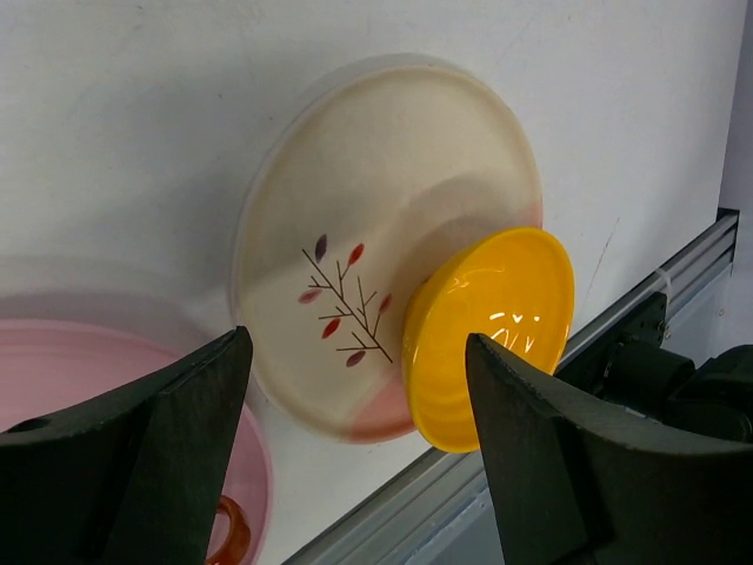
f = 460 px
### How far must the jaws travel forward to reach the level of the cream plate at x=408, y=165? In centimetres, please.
12.1 centimetres

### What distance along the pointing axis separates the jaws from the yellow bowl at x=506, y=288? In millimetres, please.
88 millimetres

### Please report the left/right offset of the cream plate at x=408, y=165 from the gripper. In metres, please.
right by 0.022 metres

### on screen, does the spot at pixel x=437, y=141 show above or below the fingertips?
above

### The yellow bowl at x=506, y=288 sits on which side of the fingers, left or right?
right

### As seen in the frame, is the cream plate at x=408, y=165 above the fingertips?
yes

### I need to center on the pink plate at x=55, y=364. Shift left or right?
left

